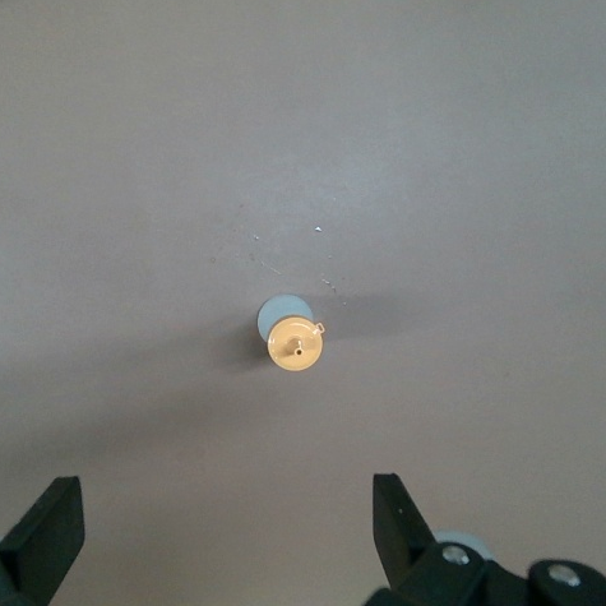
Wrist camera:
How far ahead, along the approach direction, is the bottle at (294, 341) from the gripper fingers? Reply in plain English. 31.4 centimeters or so.
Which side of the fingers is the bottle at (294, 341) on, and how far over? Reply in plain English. Just about 4.5 centimeters to the right.
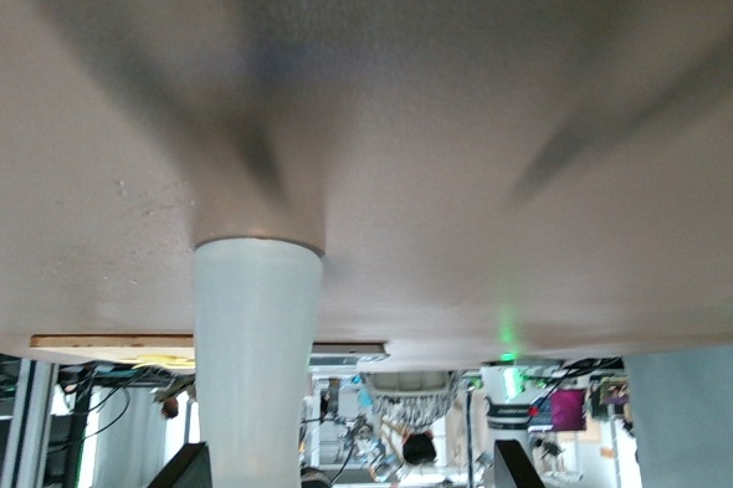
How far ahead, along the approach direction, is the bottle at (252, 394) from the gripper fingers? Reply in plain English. 6.9 centimeters or so.
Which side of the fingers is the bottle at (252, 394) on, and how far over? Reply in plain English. Just about 5.3 centimeters to the left.
